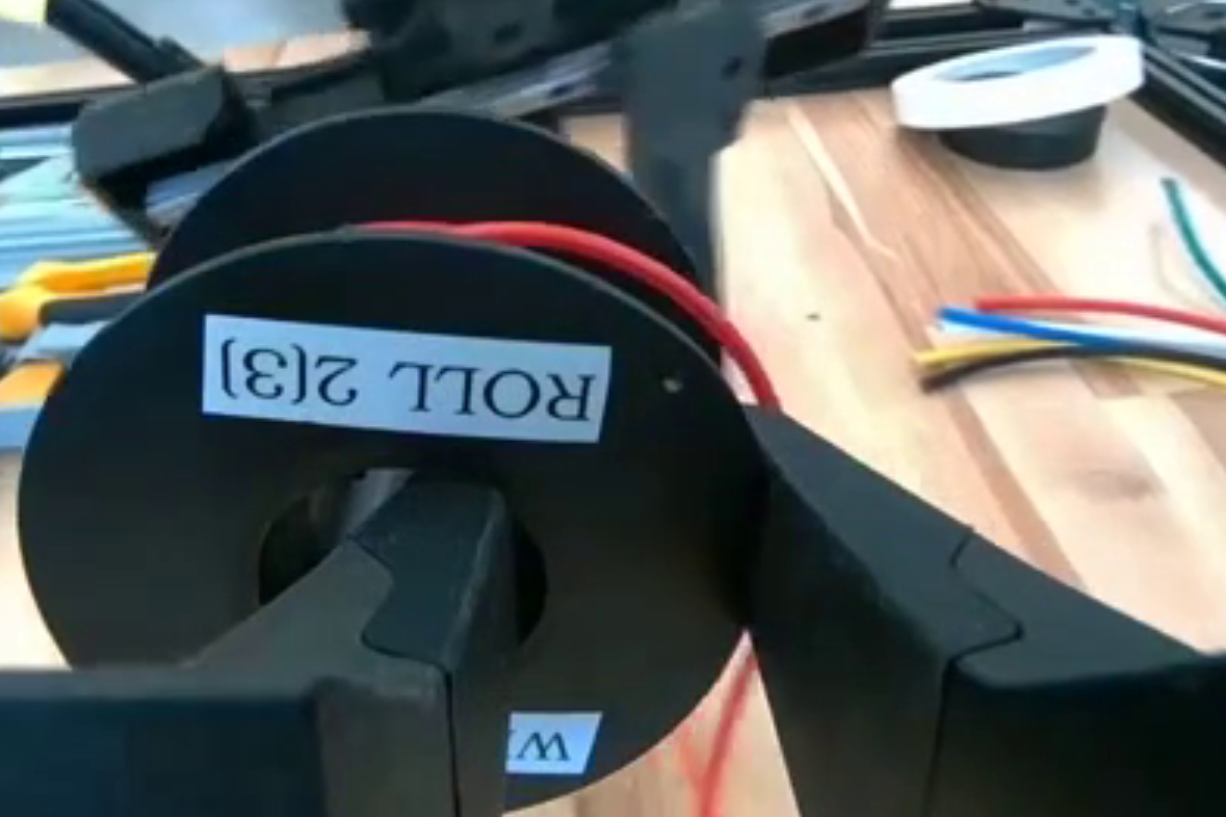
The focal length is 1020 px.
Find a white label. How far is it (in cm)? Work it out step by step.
Position in the image: (291, 372)
Opposite edges: (206, 364), (607, 398)
Size in pixels = √((607 − 206)² + (398 − 364)²) = 402 px
Physical size ≈ 3.5 cm
Distance = focal length × physical size / size in pixels = 1020 × 3.5 / 402 = 8.9 cm
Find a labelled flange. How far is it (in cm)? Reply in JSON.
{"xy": [160, 481], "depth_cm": 9.1}
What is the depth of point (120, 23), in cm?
55.6
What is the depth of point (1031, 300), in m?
0.397
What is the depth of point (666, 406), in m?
0.089
